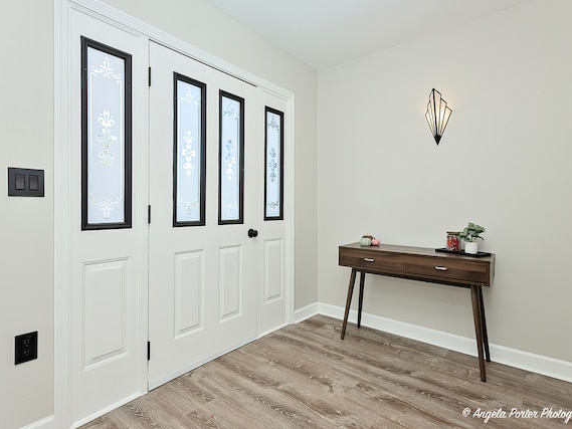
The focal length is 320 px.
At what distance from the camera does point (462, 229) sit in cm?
261

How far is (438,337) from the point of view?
272 cm

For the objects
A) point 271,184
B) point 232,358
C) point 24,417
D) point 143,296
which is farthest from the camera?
point 271,184

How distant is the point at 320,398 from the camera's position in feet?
6.40

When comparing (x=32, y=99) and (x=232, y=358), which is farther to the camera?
(x=232, y=358)

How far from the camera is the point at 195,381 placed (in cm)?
214

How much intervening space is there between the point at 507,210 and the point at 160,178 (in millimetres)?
2542

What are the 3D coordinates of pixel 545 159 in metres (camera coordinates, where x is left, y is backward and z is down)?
(-1.86, -2.26, -0.40)

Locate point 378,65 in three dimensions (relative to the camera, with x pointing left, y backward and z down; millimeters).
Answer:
(-893, -3050, -1437)

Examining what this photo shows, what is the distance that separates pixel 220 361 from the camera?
2.42 meters

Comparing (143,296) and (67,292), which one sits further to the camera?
(143,296)

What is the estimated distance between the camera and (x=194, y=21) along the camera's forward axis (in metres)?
2.26

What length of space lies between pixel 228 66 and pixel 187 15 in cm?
43

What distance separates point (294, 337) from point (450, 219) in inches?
67.4

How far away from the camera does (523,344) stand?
92.5 inches

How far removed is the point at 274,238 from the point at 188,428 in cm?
167

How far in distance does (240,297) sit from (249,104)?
165 cm

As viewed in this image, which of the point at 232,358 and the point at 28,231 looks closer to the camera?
the point at 28,231

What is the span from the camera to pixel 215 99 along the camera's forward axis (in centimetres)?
242

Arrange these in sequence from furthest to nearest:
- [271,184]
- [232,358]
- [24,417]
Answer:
1. [271,184]
2. [232,358]
3. [24,417]

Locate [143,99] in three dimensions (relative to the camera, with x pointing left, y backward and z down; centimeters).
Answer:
(89, -198, -72)

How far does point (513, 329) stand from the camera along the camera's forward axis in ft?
7.84

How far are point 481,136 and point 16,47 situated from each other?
9.85 ft
